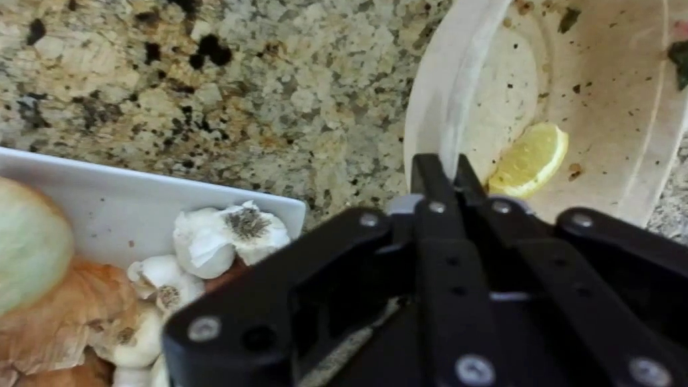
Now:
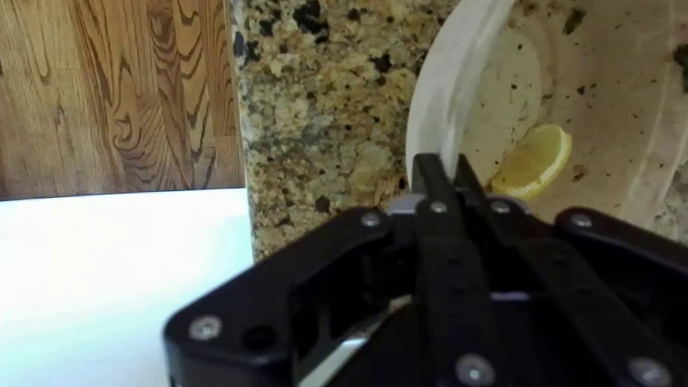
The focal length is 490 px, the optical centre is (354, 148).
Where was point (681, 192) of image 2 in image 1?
[356, 113]
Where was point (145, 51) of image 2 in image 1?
out of view
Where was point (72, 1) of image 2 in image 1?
out of view
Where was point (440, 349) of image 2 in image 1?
on the gripper
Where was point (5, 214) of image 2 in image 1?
out of view
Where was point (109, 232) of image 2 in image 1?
out of view
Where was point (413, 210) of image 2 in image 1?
on the gripper
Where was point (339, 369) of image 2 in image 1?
on the gripper
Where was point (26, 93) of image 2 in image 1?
out of view
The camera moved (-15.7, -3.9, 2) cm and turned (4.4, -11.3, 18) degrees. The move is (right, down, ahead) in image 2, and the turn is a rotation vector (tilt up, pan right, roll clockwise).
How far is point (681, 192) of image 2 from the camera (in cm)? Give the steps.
In image 1: (356, 113)
Lens distortion: small
Corrected for the turn = (356, 113) rotated by (-4.4, 11.3, -18) degrees = (447, 136)
Parallax in x = 447 − 681 = -234 px
Pixels from centre = 447 − 354 = 93 px
Depth = (focal length × move right − pixels from centre × move ahead) / parallax = (490 × (-15.7) − 93 × 2) / (-234) = (-7693 − 186) / (-234) = -7879 / (-234) = 33.7 cm
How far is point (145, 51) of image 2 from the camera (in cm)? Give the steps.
In image 1: out of view, so can't triangulate
Depth by eye ≈ 116.9 cm
